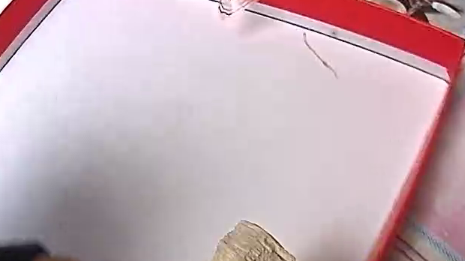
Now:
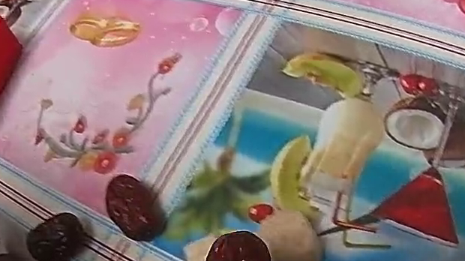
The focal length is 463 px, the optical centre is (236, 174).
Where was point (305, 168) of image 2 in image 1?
out of view
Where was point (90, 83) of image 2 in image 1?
out of view
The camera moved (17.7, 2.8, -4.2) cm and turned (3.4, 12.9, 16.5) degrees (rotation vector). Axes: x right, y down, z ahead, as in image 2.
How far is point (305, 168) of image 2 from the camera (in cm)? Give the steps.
In image 1: out of view, so can't triangulate
Depth by eye ≈ 18.5 cm
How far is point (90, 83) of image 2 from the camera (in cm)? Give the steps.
In image 1: out of view, so can't triangulate
Depth by eye ≈ 23.4 cm
